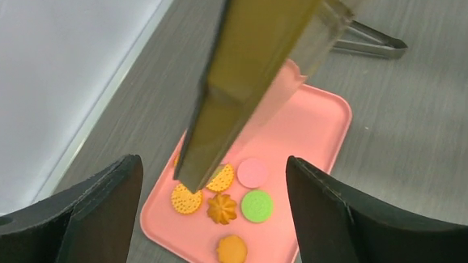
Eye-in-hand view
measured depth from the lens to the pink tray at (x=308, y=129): 47 centimeters
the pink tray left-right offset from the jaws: 14 centimeters to the right
